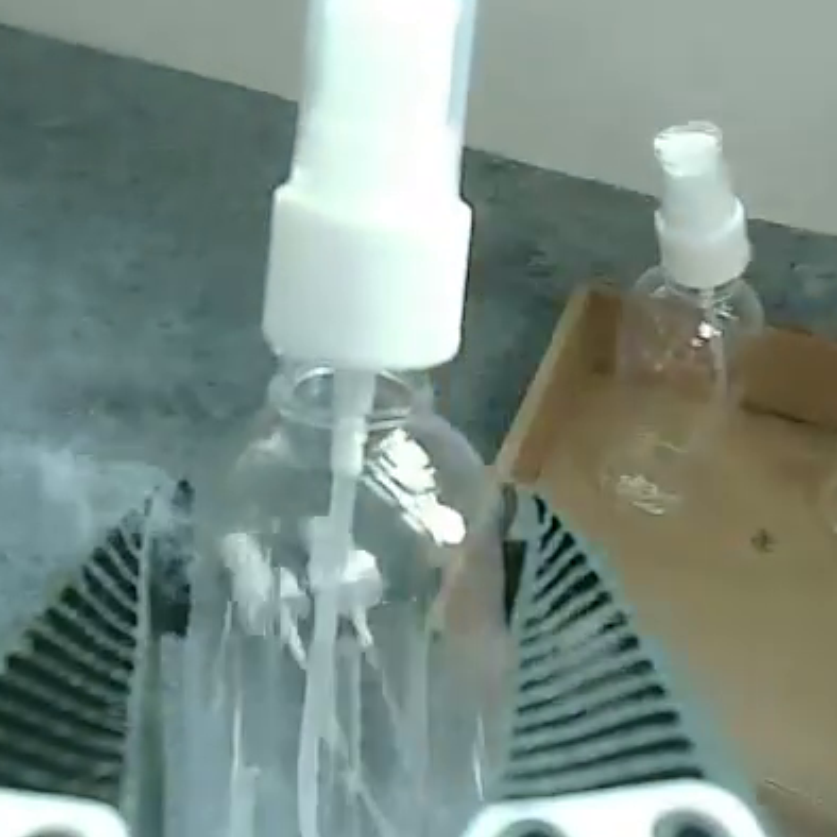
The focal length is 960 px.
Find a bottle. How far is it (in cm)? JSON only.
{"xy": [691, 328], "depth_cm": 26.8}
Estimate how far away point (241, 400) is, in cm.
38.0
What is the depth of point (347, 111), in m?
0.09
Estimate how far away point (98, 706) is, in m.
0.09
